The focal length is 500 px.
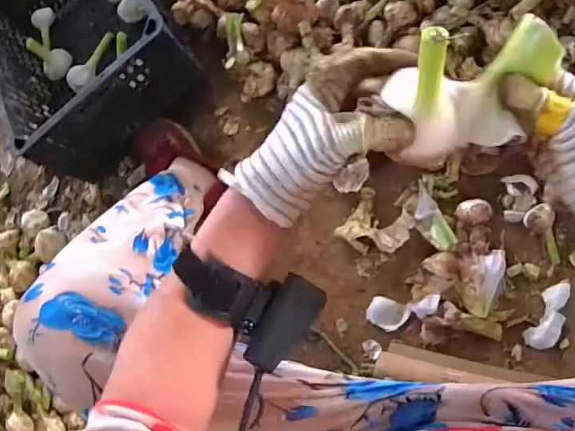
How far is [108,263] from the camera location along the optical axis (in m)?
0.463

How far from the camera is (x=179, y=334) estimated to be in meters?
0.307

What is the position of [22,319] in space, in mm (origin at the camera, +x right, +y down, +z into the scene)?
(-235, 93, 382)

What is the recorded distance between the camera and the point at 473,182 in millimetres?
695

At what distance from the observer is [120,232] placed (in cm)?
51.9

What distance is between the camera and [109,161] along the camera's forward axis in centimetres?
81.4

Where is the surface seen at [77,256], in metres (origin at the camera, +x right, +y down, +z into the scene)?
(-0.206, 0.042, 0.450)

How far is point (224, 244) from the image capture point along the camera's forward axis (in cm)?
32.3

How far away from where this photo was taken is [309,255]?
742 mm

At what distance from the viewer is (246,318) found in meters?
0.334

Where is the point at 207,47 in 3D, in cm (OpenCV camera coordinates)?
(-14.9, -28.9, 83.1)

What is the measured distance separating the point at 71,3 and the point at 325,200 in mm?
666

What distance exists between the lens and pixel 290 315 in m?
0.332
